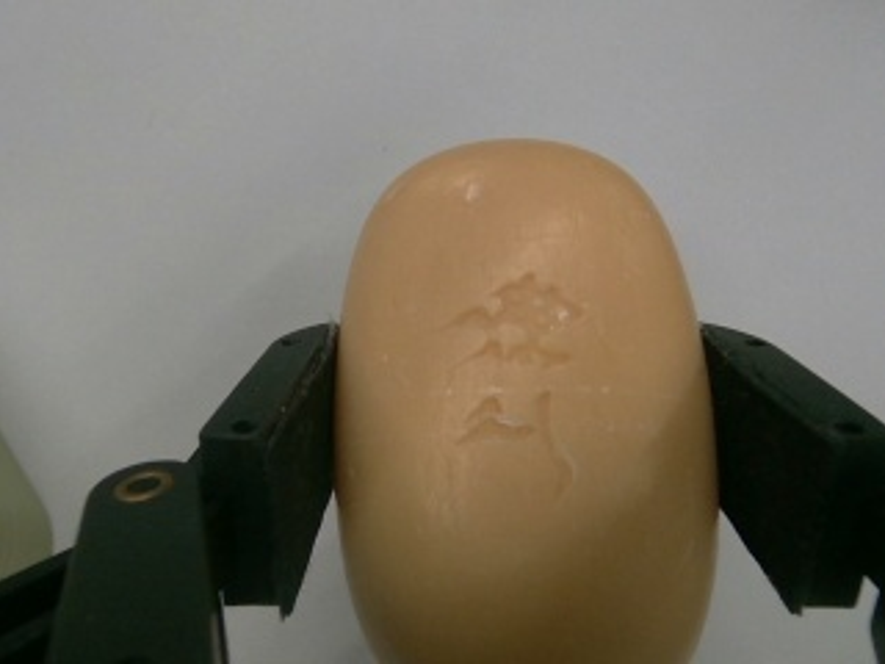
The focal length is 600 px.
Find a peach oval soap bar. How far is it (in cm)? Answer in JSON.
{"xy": [526, 449], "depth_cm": 7.5}
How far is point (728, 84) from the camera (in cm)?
20.2
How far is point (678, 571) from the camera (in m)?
0.078
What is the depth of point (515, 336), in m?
0.079
